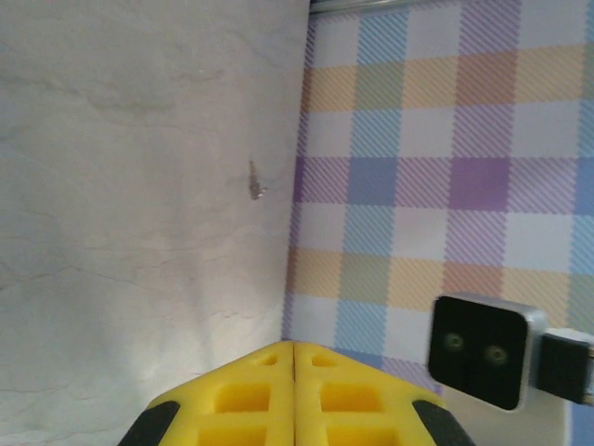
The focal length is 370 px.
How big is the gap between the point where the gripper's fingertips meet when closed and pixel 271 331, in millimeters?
512

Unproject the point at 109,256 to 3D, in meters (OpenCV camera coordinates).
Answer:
(-0.143, 0.026, 0.285)

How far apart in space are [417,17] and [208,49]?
44.7cm

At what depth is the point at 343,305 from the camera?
2.188 ft

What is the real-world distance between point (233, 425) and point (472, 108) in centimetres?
66.8

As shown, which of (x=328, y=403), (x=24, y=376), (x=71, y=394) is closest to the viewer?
(x=328, y=403)

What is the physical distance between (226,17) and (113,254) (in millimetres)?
293

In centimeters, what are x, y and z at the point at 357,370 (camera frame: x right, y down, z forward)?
(1.3, 3.0, 7.4)

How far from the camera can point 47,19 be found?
22.9cm

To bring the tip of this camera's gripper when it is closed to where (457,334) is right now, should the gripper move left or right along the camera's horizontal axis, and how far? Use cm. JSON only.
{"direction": "right", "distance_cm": 7.6}

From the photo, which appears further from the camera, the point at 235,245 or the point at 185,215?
the point at 235,245

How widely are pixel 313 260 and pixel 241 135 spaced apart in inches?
12.34

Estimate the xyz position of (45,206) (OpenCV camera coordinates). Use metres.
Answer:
(-0.161, -0.011, 0.235)

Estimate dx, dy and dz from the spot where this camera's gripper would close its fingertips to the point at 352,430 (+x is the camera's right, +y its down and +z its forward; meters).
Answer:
(0.009, -0.002, -0.035)

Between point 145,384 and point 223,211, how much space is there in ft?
0.647

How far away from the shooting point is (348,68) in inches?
27.05

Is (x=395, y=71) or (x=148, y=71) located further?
(x=395, y=71)

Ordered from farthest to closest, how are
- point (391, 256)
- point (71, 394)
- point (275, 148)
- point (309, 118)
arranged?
1. point (309, 118)
2. point (391, 256)
3. point (275, 148)
4. point (71, 394)

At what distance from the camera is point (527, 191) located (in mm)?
568

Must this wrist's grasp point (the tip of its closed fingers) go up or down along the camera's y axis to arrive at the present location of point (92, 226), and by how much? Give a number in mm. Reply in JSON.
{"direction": "up", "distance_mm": 34}

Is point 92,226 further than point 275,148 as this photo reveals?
No

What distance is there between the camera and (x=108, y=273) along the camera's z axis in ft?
0.933

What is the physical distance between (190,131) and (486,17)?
0.550 m

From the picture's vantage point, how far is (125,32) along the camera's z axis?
0.284 m

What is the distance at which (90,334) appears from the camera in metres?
0.273

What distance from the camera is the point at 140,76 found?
30.0cm

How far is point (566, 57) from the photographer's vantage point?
55.8cm
